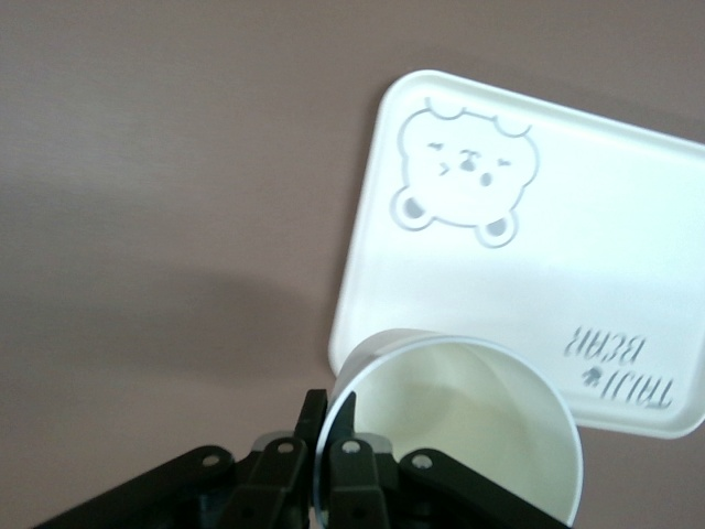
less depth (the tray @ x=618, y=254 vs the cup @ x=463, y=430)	The cup.
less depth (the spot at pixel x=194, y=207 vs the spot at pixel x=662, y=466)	The spot at pixel x=194, y=207.
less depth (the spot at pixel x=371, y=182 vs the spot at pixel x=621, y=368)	The spot at pixel x=371, y=182.
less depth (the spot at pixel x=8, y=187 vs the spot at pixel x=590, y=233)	The spot at pixel x=8, y=187.
